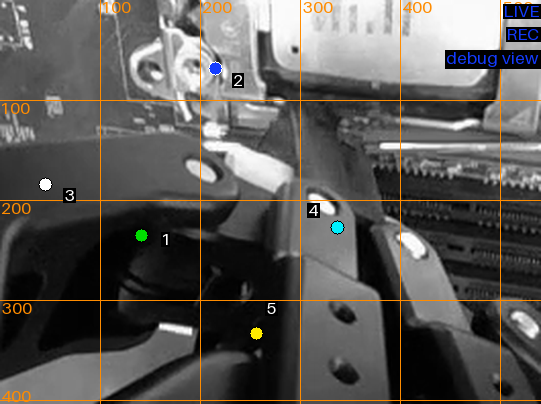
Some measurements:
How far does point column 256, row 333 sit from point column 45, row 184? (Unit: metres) 0.030
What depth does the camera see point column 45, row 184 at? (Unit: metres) 0.094
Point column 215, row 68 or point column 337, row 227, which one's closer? point column 337, row 227
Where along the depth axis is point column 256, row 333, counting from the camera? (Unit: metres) 0.097
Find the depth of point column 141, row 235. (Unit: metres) 0.105
